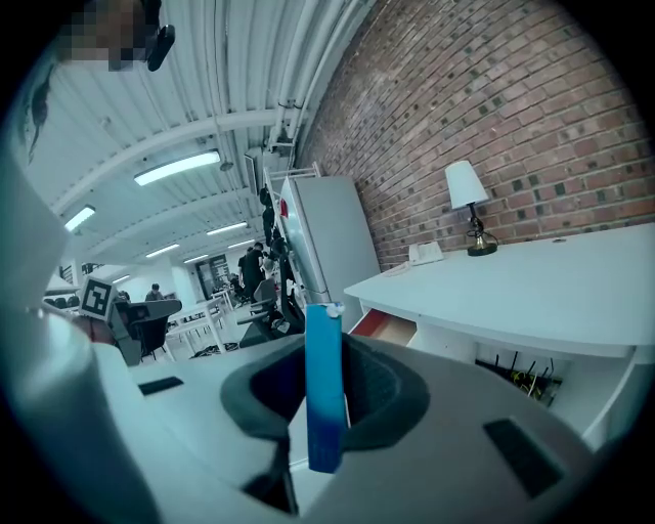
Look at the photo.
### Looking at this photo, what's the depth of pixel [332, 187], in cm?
110.3 centimetres

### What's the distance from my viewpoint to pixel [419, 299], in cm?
37.5 centimetres

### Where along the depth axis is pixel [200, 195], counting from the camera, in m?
2.599 metres

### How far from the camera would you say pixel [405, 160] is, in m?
0.779 metres

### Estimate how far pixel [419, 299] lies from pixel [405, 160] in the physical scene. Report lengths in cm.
84.8 centimetres

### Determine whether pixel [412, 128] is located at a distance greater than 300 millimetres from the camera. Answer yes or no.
yes

